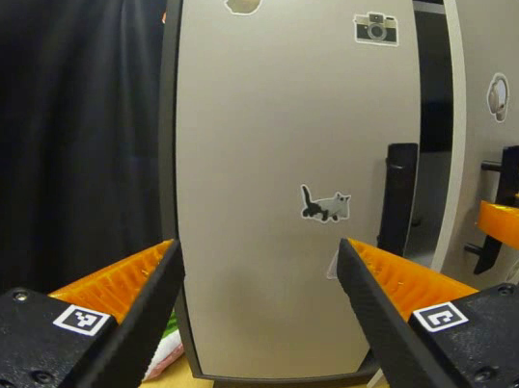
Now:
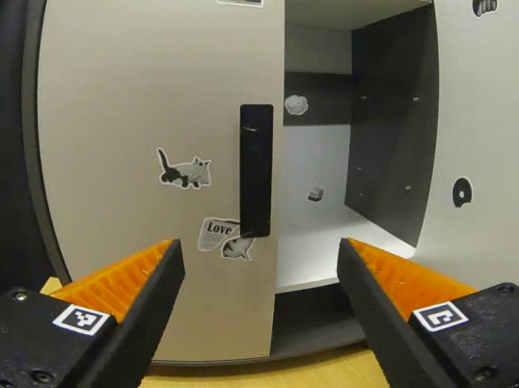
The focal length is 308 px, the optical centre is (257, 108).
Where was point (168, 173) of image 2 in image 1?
[309, 208]
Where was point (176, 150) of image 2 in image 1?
[318, 187]
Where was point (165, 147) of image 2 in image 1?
[308, 184]
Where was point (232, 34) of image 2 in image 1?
[372, 73]
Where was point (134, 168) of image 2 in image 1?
[276, 203]
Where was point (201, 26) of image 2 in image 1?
[341, 65]
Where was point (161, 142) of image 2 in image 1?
[304, 180]
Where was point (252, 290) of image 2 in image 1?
hidden
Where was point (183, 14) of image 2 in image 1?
[326, 53]
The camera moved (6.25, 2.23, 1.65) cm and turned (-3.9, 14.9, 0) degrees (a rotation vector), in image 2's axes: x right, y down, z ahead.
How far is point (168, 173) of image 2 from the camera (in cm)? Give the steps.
Same point in image 1: (309, 208)
Lens distortion: too large to triangulate
Depth ≈ 29.0 cm
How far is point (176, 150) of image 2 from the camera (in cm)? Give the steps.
Same point in image 1: (318, 187)
Lens distortion: too large to triangulate
Depth ≈ 29.0 cm
